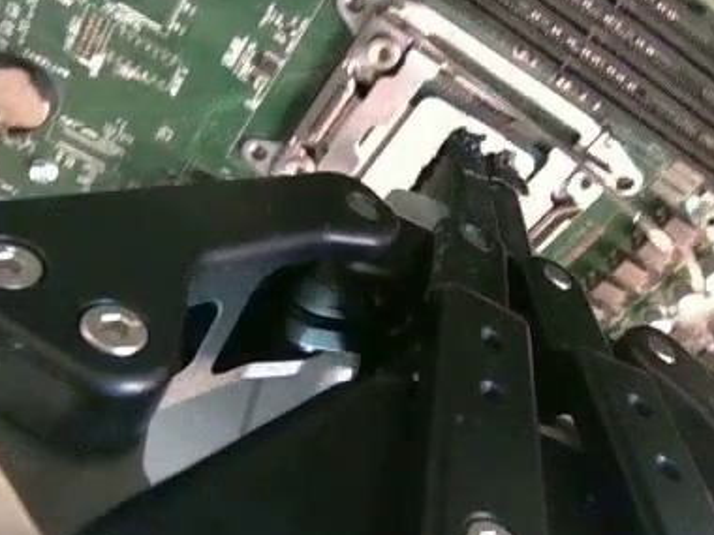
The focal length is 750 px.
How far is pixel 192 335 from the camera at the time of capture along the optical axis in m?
0.094

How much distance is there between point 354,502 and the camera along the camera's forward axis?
71 mm

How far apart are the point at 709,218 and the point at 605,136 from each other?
4.6cm

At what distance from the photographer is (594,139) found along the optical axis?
0.206 m

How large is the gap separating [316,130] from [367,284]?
10.7 cm

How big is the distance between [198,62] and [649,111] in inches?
4.92

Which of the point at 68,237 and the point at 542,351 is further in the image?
the point at 542,351

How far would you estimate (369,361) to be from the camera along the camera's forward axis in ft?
0.366

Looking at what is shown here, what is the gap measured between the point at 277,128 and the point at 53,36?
0.065m

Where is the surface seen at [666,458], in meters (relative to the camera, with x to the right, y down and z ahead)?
(0.035, 0.022, 0.083)

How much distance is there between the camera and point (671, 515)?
0.074 m

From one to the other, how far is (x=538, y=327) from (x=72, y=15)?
16.0 cm

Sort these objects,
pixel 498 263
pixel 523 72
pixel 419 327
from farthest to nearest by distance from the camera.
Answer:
pixel 523 72, pixel 498 263, pixel 419 327

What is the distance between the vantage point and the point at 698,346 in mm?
252

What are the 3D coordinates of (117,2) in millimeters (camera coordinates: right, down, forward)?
(-63, -71, 200)

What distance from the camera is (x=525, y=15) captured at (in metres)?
0.185

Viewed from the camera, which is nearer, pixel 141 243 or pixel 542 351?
pixel 141 243

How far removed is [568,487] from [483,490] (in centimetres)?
2.0

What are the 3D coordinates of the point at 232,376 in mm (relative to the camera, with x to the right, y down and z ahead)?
(-17, 15, 104)

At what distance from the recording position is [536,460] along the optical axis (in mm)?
75

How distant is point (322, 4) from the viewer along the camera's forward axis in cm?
19.2

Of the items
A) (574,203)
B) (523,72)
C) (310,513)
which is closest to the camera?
(310,513)

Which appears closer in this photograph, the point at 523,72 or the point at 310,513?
the point at 310,513
